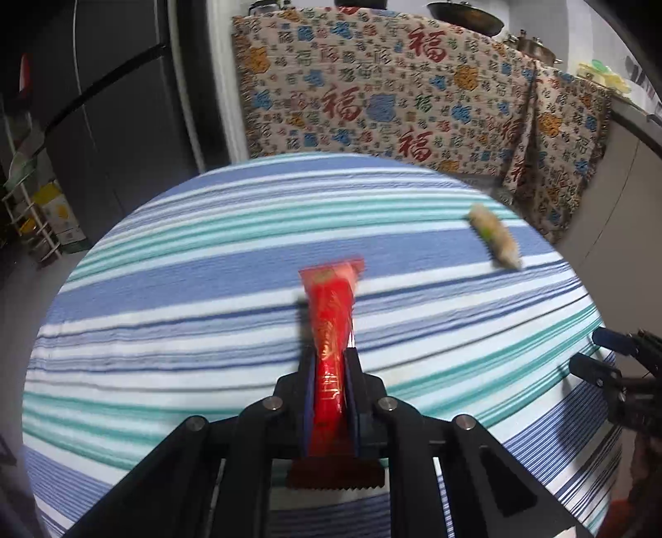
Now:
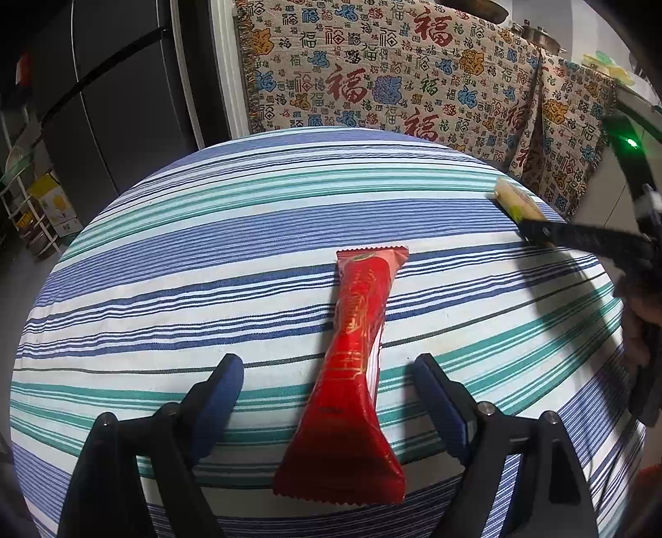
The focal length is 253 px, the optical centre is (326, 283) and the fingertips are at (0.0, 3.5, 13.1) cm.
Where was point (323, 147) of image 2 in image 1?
[310, 178]
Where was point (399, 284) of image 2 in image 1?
[363, 320]
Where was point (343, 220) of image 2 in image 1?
[319, 259]
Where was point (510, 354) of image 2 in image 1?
[463, 386]
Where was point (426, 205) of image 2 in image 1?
[400, 239]
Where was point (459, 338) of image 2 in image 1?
[414, 371]
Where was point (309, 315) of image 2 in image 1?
[284, 349]
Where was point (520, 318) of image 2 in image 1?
[477, 351]
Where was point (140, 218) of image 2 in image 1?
[141, 247]
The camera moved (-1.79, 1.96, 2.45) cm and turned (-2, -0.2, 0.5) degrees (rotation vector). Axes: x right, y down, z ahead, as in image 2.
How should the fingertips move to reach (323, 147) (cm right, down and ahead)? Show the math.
Match in image 1: (310, 178)
Lens distortion: too large to triangulate
Estimated depth ≈ 27.3 cm
Right of the camera ≈ -0.4 cm
Down from the camera ≈ -16.3 cm
From the fingertips = (right, down, depth) - fingertips = (-0.4, -16.3, 27.3) - (0.0, 3.5, 13.1) = (-0.4, -19.8, 14.2) cm
Between the fingers? no
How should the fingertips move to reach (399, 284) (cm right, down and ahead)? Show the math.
Match in image 1: (363, 320)
Lens distortion: small
Without the rotation = (363, 320) rotated by (2, 0.2, -0.5) degrees = (364, 311)
Disparity in x = 364 - 399 = -35 px
Pixels from centre = 364 - 326 = 38 px
Depth = (focal length * move right - pixels from centre * move ahead) / disparity = (253 * (-1.79) - 38 * 2.45) / (-35) = (-452.87 - 93.1) / (-35) = -545.97 / (-35) = 15.6 cm
Right of the camera = (x - centre x) * depth / focal length = (399 - 326) * 15.6 / 253 = 4.5 cm
Down from the camera = (y - centre y) * depth / focal length = (284 - 283) * 15.6 / 253 = 0.1 cm
From the fingertips = (right, down, depth) - fingertips = (4.5, 0.1, 15.6) - (0.0, 3.5, 13.1) = (4.5, -3.4, 2.5) cm
Between the fingers? no
